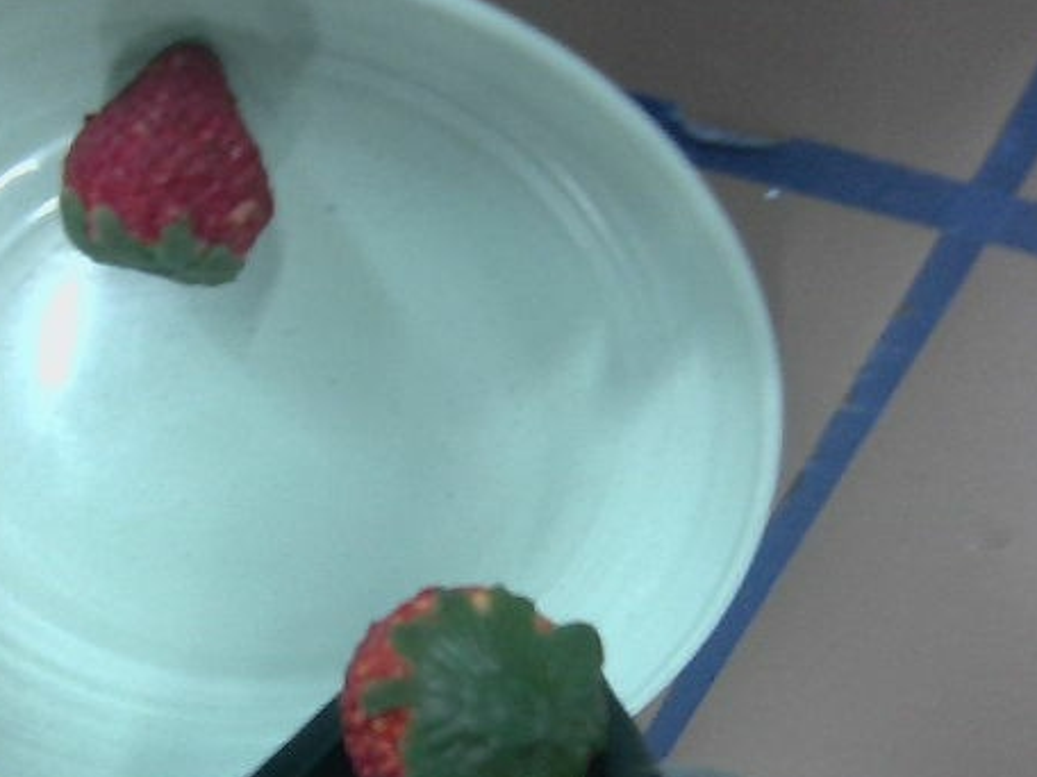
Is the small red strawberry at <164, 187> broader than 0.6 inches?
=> Yes.
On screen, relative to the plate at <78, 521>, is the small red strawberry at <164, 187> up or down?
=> up
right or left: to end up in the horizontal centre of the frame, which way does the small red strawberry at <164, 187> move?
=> right
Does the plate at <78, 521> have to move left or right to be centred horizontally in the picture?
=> right
